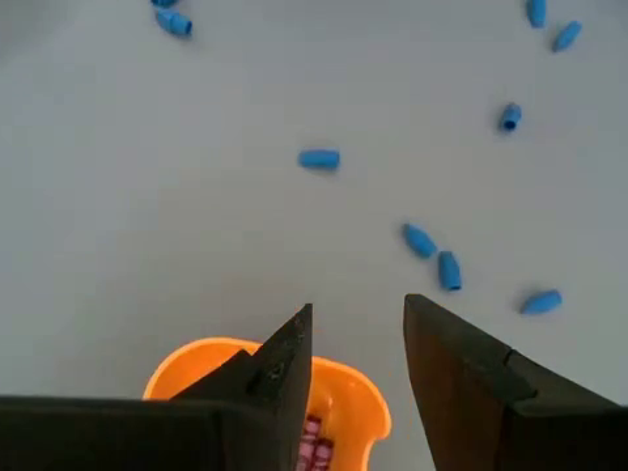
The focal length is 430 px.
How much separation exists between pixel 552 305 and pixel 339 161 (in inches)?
6.29

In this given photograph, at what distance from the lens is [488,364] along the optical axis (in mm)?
68

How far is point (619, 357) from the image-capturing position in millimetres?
271

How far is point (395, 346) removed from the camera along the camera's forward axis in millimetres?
251

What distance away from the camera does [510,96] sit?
0.302 m

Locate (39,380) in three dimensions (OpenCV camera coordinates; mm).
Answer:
(-144, 76, 218)

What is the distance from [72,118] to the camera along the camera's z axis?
251mm

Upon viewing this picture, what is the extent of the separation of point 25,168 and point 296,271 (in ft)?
0.551

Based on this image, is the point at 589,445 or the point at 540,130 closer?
the point at 589,445

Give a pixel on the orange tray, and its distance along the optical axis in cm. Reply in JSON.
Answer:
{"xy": [347, 401], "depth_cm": 21.4}

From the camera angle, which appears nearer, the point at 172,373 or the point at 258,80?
the point at 172,373

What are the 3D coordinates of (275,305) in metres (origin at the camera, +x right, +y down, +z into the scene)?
(-0.023, 0.041, 0.245)

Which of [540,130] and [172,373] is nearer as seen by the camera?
[172,373]

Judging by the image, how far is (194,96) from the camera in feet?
0.873

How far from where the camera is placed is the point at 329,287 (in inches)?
9.94

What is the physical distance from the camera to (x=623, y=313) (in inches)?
10.96

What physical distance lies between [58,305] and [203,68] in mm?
167

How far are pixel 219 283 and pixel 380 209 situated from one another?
10.8 cm
